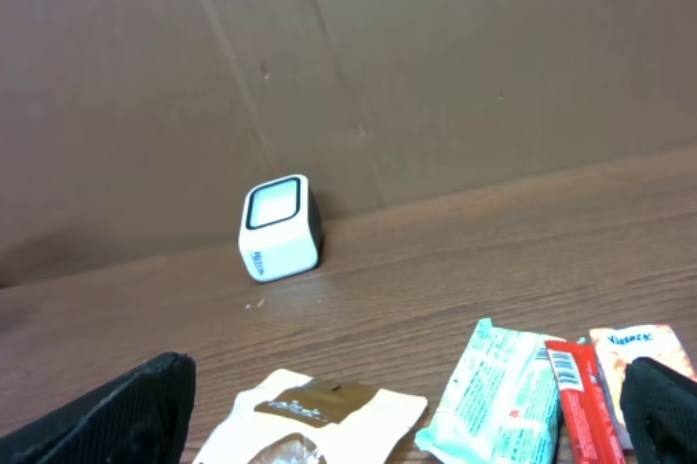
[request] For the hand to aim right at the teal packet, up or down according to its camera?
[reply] down
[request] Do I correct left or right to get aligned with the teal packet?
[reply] right
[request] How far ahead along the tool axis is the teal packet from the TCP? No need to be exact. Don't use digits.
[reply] five inches
